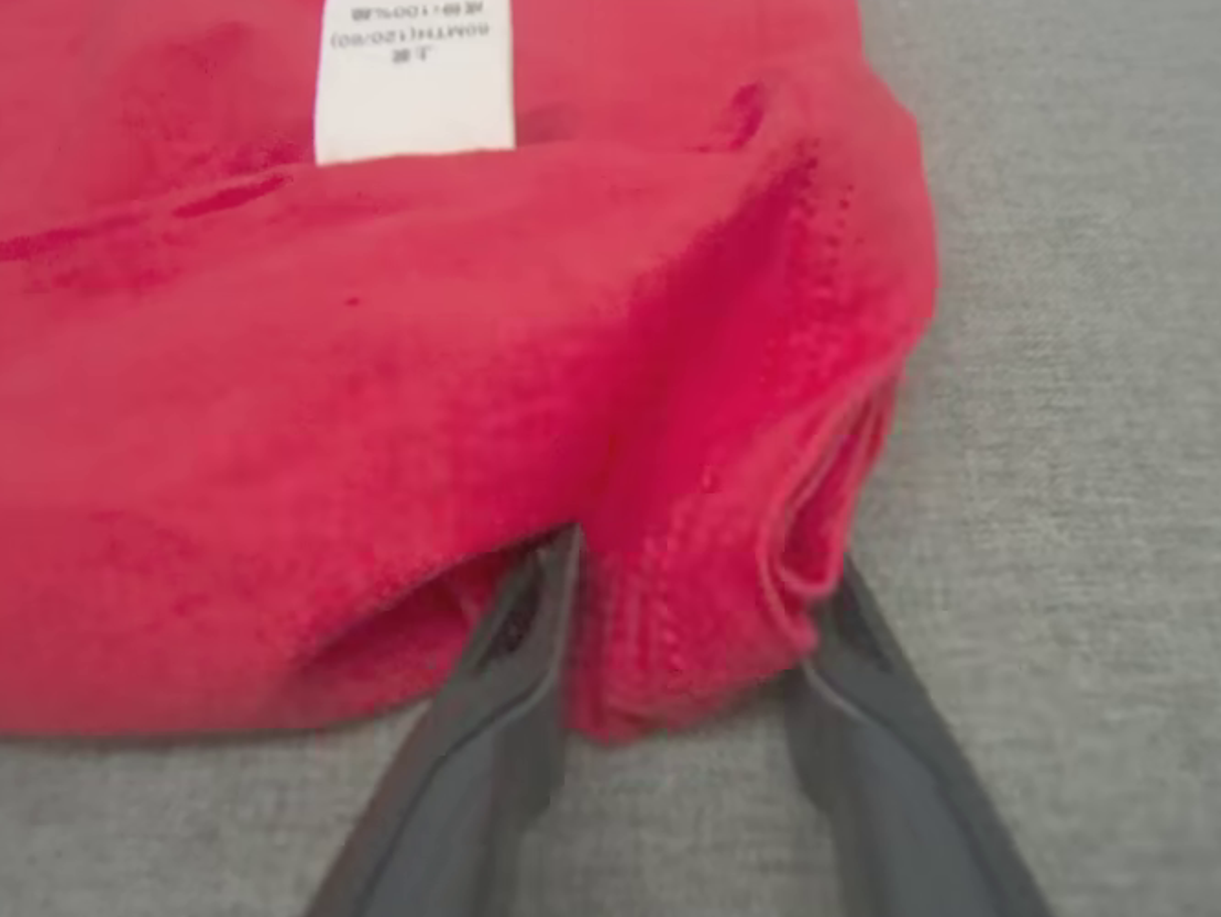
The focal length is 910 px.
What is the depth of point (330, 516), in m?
0.100
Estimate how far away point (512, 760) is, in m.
0.078
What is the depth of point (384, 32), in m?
0.129
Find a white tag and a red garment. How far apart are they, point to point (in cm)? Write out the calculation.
White tag: pixel (418, 39), depth ≈ 12.7 cm
Red garment: pixel (52, 415), depth ≈ 11.0 cm
Gap across the image ≈ 6.7 cm
Depth gap = 12.7 - 11.0 = 1.7 cm
Distance = √(gap across the image² + depth gap²) = √(6.7² + 1.7²) = 6.9 cm
